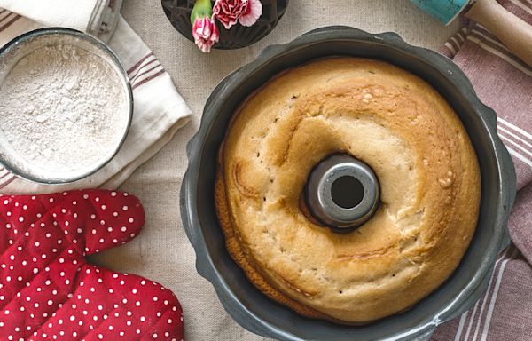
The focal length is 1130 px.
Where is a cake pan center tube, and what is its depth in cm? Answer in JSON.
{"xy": [342, 193], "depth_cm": 86.7}
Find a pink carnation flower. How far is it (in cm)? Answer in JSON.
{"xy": [205, 33], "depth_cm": 94.4}
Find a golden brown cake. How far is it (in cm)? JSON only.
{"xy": [402, 171], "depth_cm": 82.9}
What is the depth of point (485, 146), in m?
0.85
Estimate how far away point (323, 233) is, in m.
0.85
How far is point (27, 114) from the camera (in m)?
1.02
